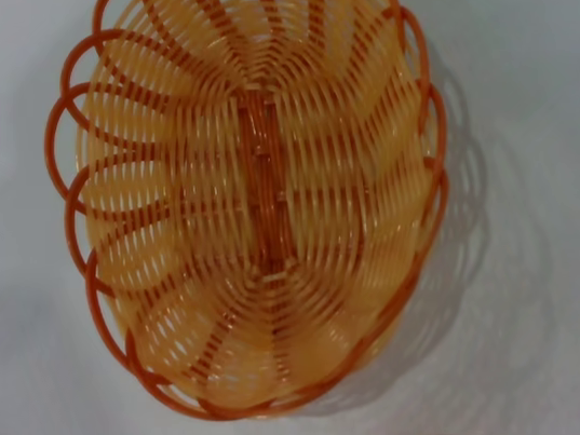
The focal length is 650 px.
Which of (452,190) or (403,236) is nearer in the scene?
(403,236)

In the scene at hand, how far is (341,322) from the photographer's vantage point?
22.7 centimetres

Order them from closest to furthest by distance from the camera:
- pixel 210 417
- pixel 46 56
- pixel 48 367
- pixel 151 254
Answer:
pixel 210 417
pixel 151 254
pixel 48 367
pixel 46 56

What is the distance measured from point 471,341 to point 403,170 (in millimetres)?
67

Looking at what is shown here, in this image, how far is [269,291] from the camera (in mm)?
237

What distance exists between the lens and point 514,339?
0.23 metres

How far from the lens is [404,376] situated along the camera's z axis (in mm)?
236

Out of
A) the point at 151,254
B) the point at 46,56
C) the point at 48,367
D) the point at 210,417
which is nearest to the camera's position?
the point at 210,417

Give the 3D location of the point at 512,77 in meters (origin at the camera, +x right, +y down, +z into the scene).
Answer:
(0.090, -0.057, 0.264)

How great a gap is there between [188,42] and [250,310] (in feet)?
0.36

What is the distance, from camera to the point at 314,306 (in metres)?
0.23

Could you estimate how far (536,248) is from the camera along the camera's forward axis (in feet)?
0.78

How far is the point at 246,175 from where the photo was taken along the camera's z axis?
0.817 ft

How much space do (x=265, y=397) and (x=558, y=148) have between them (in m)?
0.14

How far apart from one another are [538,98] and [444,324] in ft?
0.32

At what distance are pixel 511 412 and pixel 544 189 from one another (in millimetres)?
82

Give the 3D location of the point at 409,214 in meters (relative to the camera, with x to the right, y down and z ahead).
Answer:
(0.039, -0.001, 0.213)

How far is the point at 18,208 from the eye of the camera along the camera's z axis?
0.30 meters

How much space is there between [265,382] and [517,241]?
0.10 metres

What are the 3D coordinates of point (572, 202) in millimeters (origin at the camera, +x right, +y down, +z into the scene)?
(104, -6, 240)

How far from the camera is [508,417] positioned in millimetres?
225

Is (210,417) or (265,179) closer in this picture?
(210,417)
